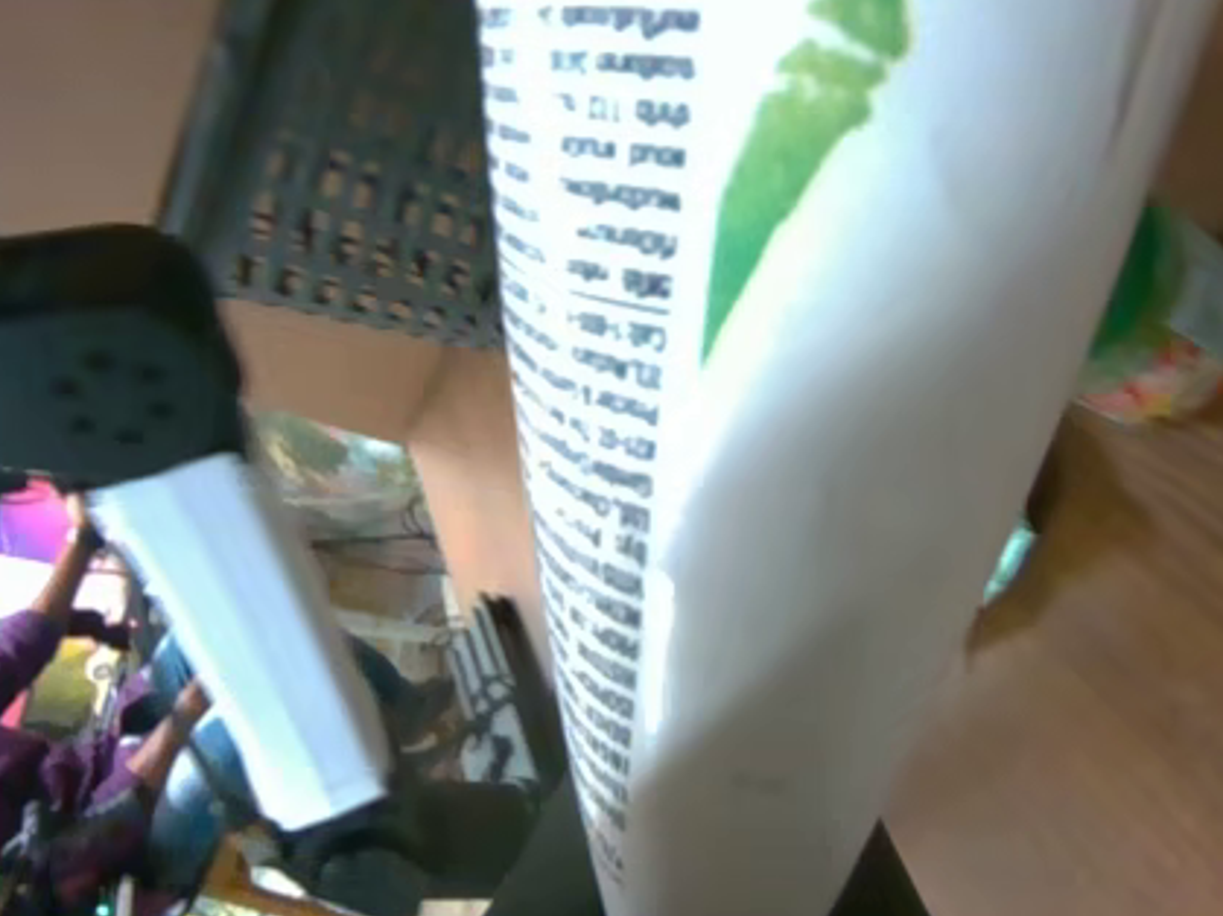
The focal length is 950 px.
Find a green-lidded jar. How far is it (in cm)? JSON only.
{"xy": [1174, 336], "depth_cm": 28.3}
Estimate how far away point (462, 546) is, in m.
0.79
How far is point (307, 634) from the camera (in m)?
0.40
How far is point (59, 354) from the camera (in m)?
0.29
